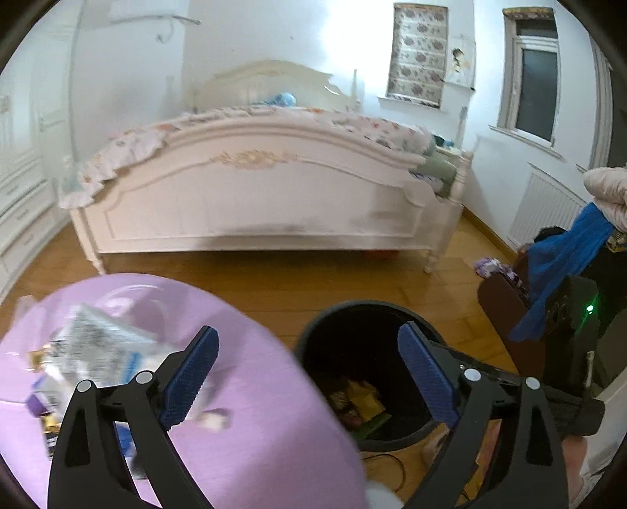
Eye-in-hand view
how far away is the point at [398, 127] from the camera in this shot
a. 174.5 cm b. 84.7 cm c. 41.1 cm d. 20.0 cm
b. 84.7 cm
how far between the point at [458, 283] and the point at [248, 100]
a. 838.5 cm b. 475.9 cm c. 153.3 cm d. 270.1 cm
d. 270.1 cm
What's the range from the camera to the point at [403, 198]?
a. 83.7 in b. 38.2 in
b. 38.2 in
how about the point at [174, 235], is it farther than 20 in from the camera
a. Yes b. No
a. Yes
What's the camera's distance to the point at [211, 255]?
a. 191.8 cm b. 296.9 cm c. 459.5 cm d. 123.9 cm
d. 123.9 cm
